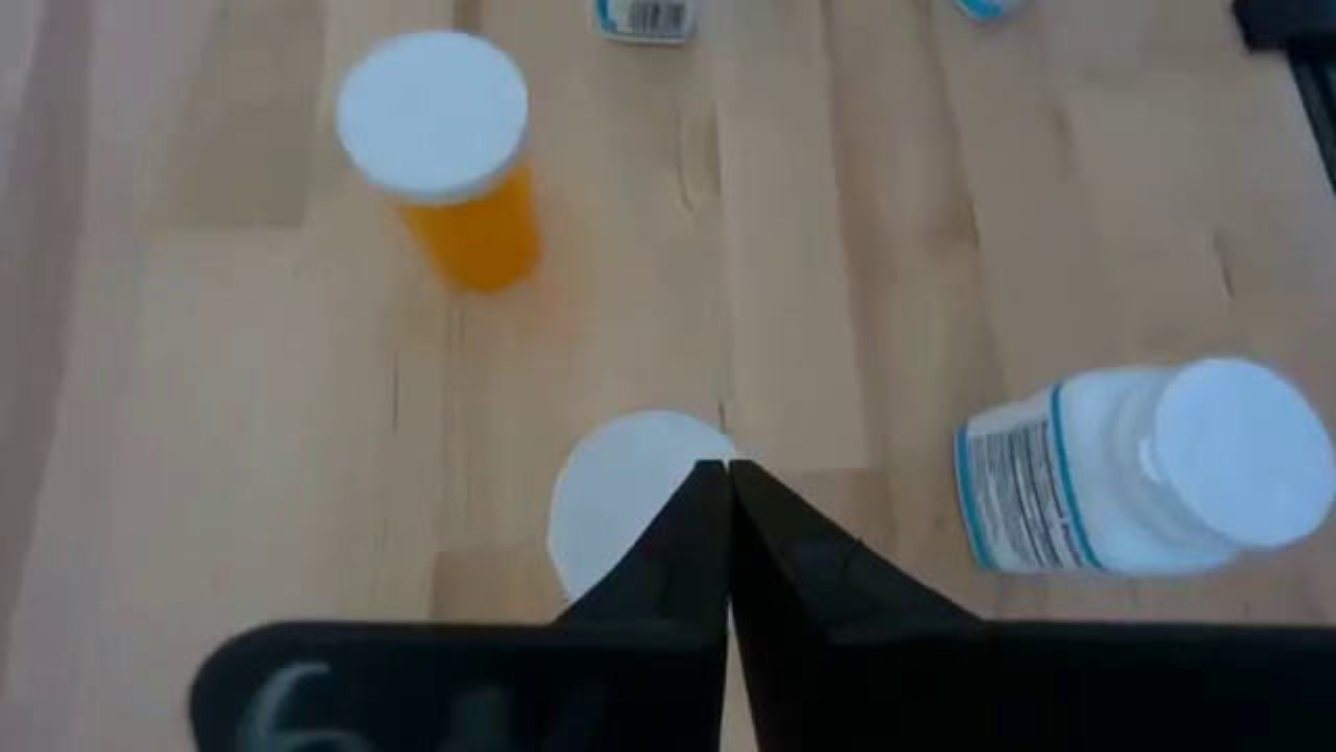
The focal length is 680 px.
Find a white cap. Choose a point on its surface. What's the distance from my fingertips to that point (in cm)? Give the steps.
Where the fingertips would meet: at (735, 500), depth ≈ 11.0 cm
White cap: at (625, 512), depth ≈ 13.8 cm
Forward = object depth − fingertip depth = 13.8 − 11.0 = 2.8 cm
Right of the fingertips ≈ -2.0 cm
Down from the fingertips ≈ 0.8 cm
Straight-line distance = √(forward² + right² + down²) = √(2.8² + (-2.0)² + 0.8²) = 3.5 cm
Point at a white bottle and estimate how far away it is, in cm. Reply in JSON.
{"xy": [1138, 471], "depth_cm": 14.5}
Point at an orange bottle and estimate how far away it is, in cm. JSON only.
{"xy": [451, 178], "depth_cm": 15.6}
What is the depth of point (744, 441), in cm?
21.3
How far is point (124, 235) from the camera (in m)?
0.212
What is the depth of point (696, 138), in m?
0.241
